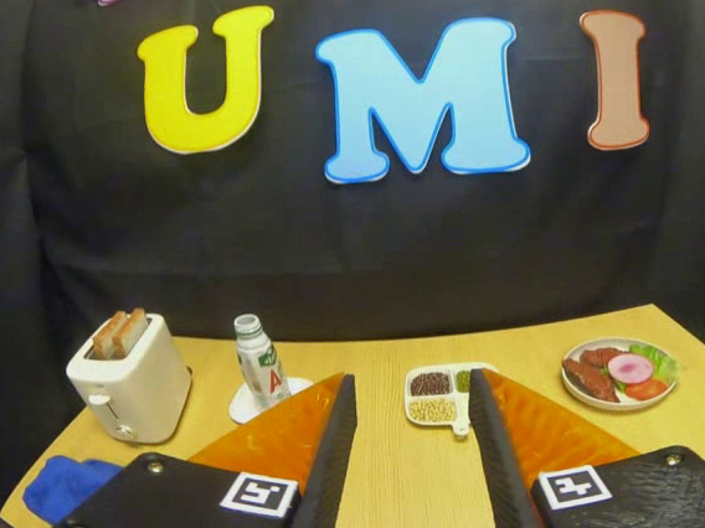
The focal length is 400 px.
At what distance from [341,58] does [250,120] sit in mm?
154

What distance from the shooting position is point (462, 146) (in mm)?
469

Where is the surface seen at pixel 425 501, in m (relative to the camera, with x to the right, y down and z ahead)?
(0.054, 0.259, 0.304)

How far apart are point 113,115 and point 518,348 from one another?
73.3cm

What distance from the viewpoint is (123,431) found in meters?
0.352

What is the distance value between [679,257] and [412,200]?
452 mm

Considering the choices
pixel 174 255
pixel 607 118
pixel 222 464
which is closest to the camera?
pixel 222 464

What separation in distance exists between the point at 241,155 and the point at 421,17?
32.3 centimetres

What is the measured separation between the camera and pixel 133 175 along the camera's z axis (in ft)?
1.784

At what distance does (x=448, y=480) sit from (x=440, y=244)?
345 millimetres

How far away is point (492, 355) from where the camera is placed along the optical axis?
0.523m

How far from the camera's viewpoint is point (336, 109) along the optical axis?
1.558 ft

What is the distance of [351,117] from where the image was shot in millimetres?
474

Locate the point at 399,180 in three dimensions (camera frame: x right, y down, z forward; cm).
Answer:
(5.9, -12.4, 50.5)

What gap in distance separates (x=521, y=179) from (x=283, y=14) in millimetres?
421

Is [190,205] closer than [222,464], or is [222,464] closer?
[222,464]

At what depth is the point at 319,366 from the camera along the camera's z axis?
557 mm

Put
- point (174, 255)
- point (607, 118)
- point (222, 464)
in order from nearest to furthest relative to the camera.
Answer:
point (222, 464), point (607, 118), point (174, 255)

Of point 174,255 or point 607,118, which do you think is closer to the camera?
point 607,118

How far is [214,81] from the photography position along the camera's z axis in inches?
18.93

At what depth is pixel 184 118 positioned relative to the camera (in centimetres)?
50.2

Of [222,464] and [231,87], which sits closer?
[222,464]

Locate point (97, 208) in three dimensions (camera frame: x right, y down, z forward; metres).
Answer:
(-0.441, -0.085, 0.574)
